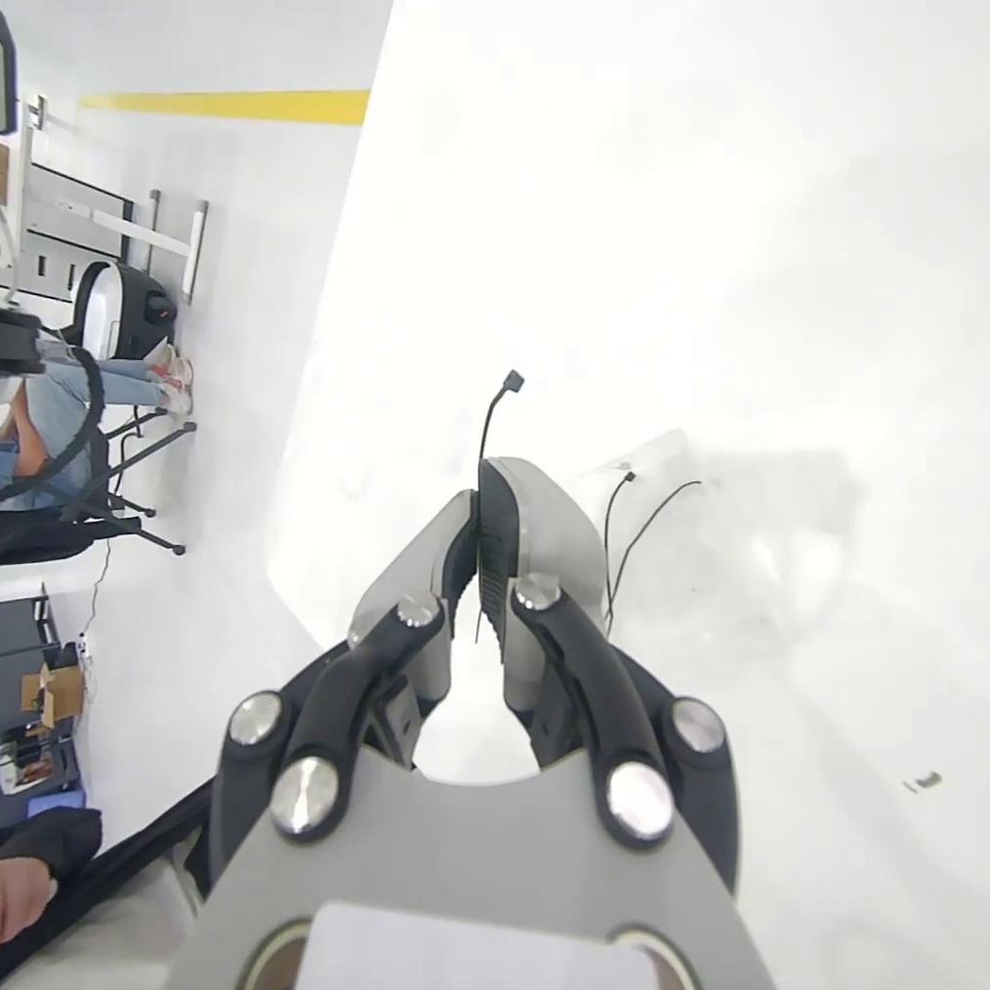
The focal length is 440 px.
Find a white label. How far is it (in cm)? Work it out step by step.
Location: (375, 975)
Endpoints: (300, 970), (653, 970)
Size in the image = 653 - 300 = 353 px
True size ≈ 3.7 cm
Distance from the camera = focal length * true size / size in the image = 440 * 3.7 / 353 = 4.6 cm
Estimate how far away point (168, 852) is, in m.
0.66
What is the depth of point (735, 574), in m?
0.20
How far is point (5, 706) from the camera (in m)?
3.23
